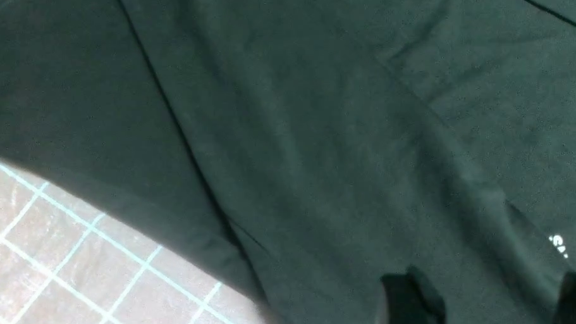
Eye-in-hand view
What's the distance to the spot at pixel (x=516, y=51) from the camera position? Approximately 462 mm.
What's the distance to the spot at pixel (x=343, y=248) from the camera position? Approximately 390 mm.
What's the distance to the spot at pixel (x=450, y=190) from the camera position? Approximately 409 mm.
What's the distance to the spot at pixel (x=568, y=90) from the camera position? Approximately 446 mm.
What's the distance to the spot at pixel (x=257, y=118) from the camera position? Approximately 432 mm.
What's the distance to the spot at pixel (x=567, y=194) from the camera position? Approximately 410 mm.
